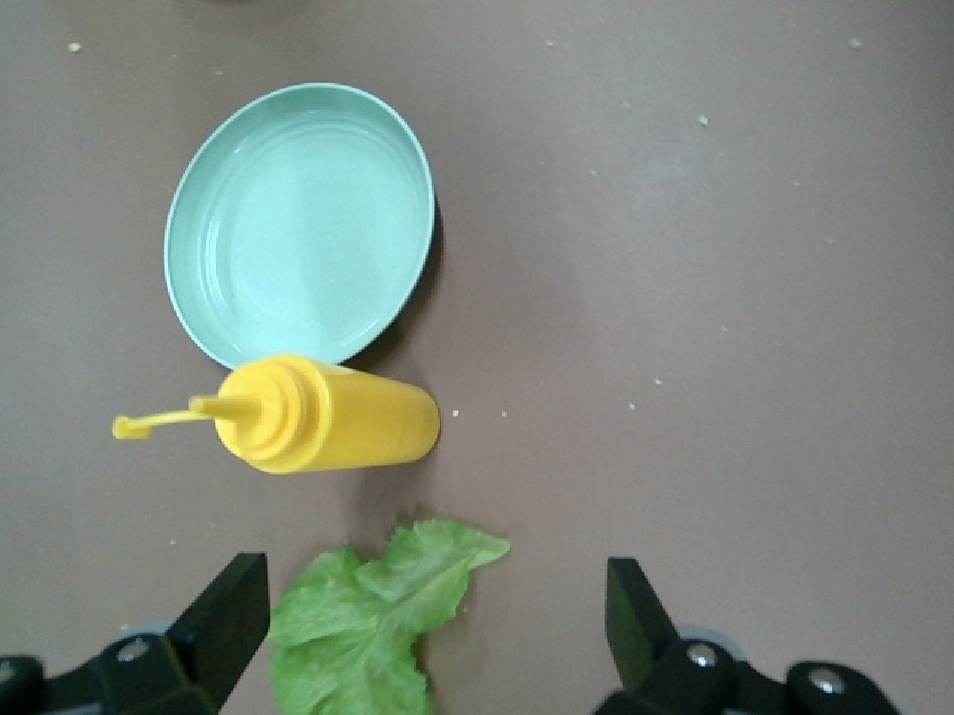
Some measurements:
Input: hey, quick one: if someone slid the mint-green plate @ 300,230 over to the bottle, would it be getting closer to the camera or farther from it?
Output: Closer
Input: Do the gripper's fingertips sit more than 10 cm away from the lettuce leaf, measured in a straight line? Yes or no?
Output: Yes
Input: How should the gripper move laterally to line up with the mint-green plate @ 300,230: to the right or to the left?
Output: Left
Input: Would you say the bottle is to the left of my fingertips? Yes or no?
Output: Yes
